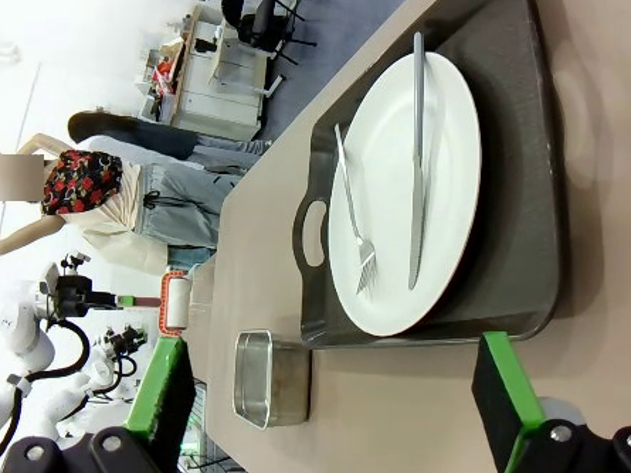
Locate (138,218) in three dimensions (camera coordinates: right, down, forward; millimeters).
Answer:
(-676, -63, 1879)

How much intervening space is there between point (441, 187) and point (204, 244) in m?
1.75

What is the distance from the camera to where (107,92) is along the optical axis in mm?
5051

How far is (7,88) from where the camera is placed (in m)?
4.58

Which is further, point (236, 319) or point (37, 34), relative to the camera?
point (37, 34)

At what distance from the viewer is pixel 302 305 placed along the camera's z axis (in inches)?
25.07

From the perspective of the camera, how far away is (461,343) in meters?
0.34

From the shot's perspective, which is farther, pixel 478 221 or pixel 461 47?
pixel 461 47

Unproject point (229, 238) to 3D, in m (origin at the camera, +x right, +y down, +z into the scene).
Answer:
(-0.201, 0.006, 1.182)

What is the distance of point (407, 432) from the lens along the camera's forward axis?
0.42 m

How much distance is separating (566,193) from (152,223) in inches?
70.69

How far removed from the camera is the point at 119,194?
1.89m

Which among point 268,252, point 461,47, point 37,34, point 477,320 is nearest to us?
point 477,320

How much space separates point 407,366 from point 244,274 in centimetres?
61.3

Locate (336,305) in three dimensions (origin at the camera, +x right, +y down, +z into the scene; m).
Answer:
(0.023, 0.077, 0.572)

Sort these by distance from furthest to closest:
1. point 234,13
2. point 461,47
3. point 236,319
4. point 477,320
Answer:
point 234,13
point 236,319
point 461,47
point 477,320

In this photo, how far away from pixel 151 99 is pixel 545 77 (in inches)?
185.06

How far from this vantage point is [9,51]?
440.2cm

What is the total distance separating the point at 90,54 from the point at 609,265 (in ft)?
17.95

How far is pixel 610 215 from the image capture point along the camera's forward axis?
0.26m

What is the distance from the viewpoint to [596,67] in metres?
0.28

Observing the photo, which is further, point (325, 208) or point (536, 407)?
point (325, 208)

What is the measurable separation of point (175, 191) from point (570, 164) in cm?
180.0
